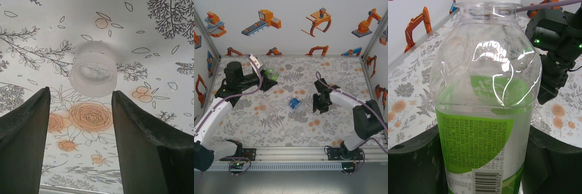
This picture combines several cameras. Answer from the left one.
axial distance tip to the white cap at x=93, y=69 = 22mm.
